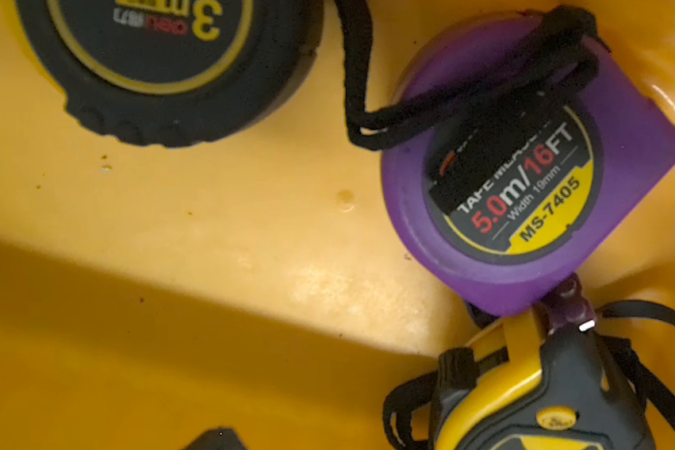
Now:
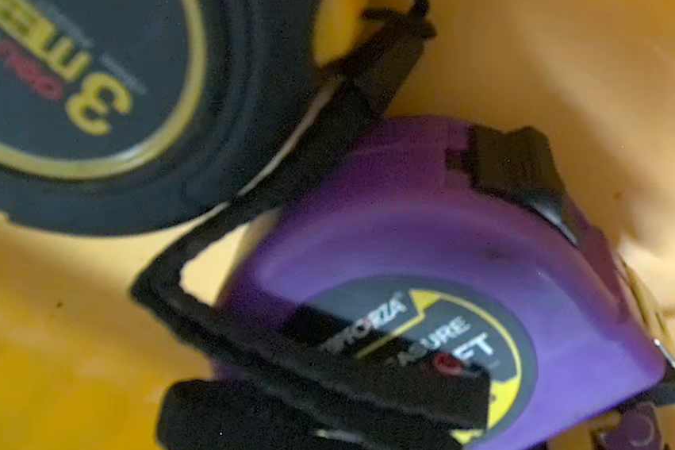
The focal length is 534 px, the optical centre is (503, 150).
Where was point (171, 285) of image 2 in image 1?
moved
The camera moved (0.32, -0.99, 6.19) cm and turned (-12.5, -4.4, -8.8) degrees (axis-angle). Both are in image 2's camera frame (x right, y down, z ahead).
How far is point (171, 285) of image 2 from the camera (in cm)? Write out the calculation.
Same point in image 1: it moved, so can't triangulate
Estimated depth ≈ 7.5 cm
